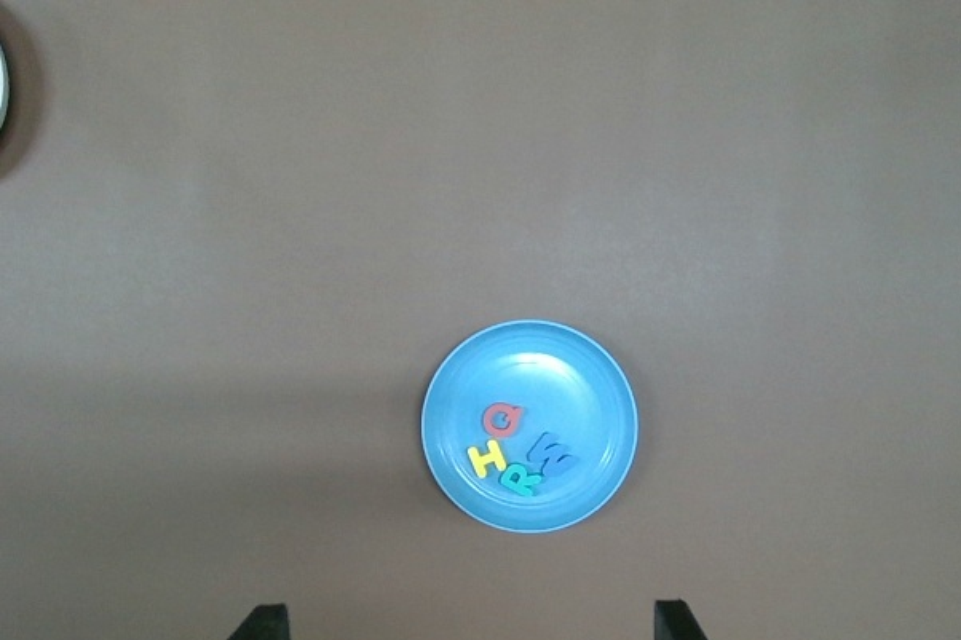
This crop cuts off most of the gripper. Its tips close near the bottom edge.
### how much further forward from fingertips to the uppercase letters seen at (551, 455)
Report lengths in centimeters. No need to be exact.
42

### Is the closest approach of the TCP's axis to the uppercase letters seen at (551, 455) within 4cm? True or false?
False

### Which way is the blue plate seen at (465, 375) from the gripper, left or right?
left

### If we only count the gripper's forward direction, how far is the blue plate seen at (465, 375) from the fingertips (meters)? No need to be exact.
0.42

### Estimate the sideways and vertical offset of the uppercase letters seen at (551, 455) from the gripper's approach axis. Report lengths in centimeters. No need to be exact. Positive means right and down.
(5, 5)

